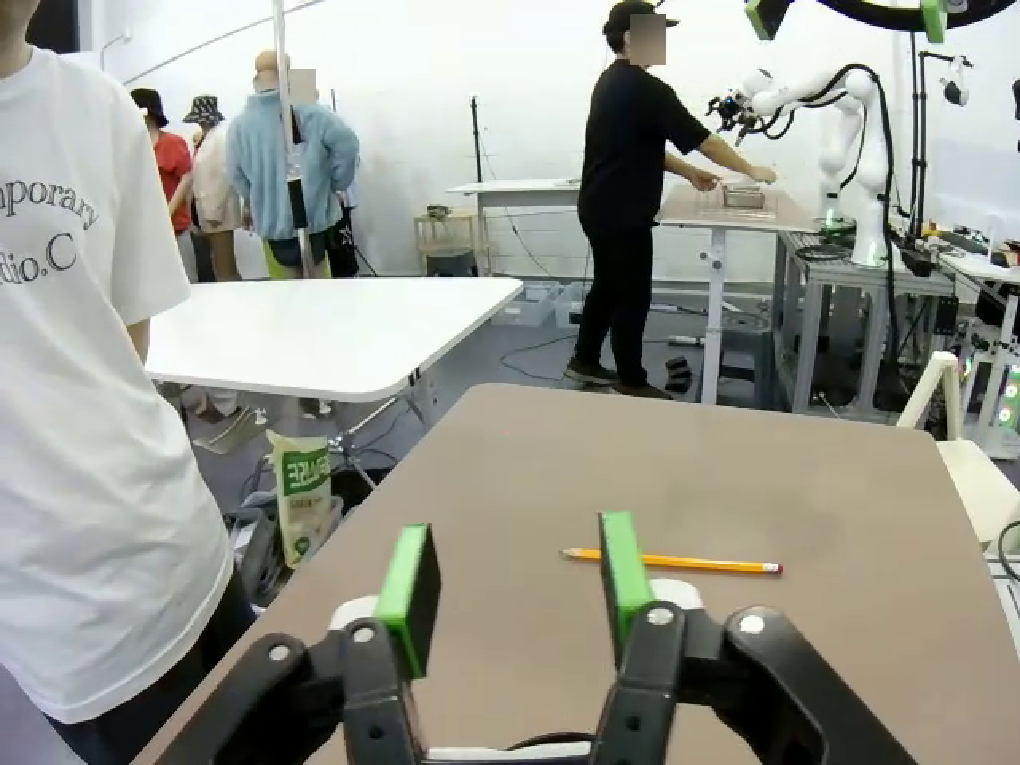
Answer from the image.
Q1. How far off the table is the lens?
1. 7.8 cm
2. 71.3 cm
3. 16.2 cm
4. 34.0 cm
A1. 4

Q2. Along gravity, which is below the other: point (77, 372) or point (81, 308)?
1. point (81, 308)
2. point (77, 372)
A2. 2

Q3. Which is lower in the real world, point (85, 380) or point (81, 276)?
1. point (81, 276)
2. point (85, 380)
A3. 2

